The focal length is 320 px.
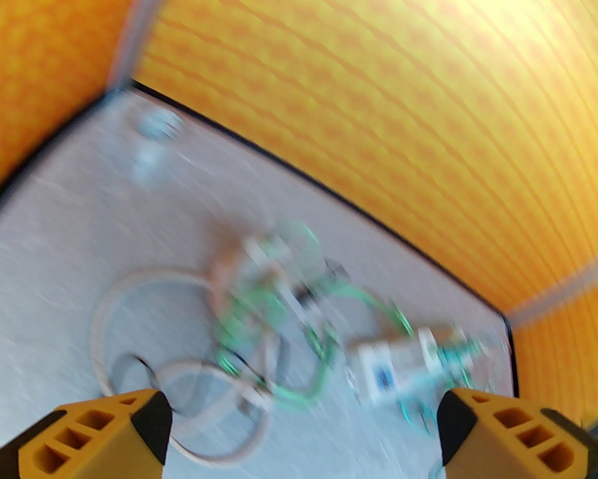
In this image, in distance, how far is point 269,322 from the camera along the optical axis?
33.4 cm

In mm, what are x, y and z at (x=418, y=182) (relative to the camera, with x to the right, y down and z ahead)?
(231, -128, 549)

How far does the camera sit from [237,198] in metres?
0.450

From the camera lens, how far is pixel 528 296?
71.8 centimetres

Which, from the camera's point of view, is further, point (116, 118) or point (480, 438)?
point (116, 118)

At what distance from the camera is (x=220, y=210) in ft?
1.387

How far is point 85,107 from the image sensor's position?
0.388 m

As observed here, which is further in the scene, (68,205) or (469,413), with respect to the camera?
(68,205)

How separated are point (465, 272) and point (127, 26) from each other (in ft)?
2.932

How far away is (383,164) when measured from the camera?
53.8cm

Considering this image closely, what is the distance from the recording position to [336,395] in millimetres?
371

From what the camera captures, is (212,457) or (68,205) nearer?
(212,457)

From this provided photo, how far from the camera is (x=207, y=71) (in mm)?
453

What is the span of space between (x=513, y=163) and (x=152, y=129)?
63.2 centimetres

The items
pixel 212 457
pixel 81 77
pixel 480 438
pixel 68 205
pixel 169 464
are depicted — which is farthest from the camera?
pixel 81 77

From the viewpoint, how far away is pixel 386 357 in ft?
1.437

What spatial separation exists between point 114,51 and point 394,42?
0.461 meters

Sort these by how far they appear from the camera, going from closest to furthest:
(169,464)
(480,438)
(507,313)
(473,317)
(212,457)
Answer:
(480,438) → (169,464) → (212,457) → (473,317) → (507,313)

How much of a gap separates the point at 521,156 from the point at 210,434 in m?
0.654

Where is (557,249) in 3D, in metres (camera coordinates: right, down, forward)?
(0.663, -0.004, 0.574)

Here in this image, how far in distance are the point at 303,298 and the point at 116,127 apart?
379 mm

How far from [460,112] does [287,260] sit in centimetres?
38.7

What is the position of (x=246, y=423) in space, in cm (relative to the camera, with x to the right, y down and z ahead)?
(-5.3, 18.5, 29.5)
